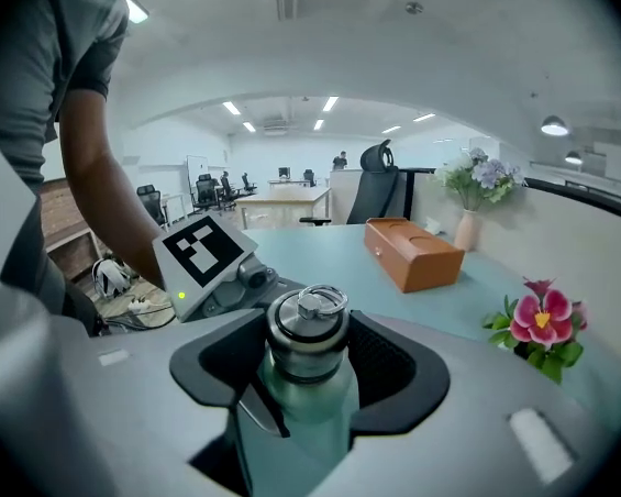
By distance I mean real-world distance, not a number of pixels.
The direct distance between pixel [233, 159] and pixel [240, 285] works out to 20ft.
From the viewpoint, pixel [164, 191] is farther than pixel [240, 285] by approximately 9ft.
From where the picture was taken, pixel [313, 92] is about 5ft away.
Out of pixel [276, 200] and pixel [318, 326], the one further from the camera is pixel [276, 200].
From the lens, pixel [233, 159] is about 16ft away.
